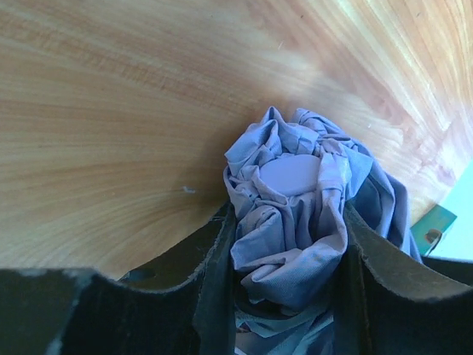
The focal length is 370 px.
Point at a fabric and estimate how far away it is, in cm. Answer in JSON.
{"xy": [290, 246], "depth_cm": 11.4}
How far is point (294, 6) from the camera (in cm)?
11.7
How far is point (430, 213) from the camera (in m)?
0.60
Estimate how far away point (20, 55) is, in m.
0.07
